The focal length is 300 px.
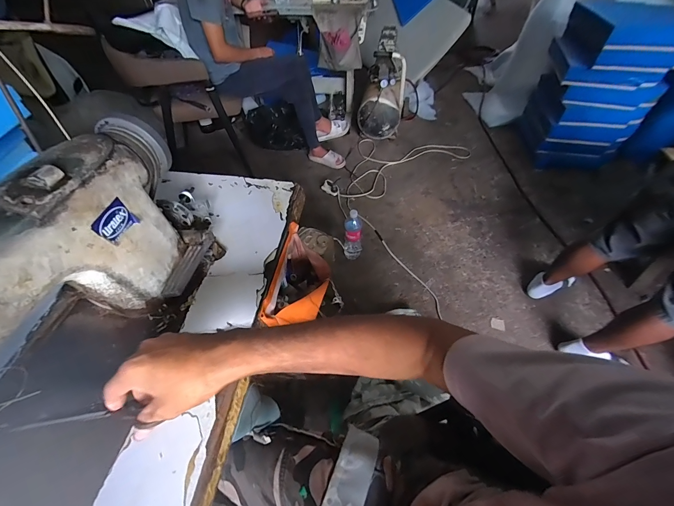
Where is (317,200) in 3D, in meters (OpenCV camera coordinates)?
(-0.109, -0.301, 1.730)

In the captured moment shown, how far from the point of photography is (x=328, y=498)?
1.476 feet

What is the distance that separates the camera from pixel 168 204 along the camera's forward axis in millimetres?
490

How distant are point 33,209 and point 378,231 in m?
1.378

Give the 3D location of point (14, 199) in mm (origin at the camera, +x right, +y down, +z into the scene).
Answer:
(-287, -47, 269)

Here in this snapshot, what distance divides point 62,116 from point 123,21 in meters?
1.103

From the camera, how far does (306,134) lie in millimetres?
1825

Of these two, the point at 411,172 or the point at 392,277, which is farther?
the point at 411,172

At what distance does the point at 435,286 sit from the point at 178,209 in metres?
1.143

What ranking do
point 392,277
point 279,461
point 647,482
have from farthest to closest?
point 392,277
point 279,461
point 647,482

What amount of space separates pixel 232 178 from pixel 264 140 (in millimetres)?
1604

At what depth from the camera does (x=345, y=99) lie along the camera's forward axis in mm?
2168

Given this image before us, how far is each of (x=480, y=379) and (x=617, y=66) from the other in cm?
200.8

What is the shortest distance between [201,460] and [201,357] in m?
0.131

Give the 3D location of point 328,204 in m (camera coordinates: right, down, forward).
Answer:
(-0.047, -0.272, 1.696)

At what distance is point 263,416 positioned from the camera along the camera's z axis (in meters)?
0.512

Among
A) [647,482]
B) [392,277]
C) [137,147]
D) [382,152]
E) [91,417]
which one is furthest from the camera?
[382,152]

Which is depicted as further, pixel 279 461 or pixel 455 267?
pixel 455 267

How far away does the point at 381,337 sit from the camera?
13.10 inches

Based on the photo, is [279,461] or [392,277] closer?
[279,461]

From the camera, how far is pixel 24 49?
1869 mm

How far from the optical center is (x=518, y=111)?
7.063 feet

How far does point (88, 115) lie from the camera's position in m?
2.051
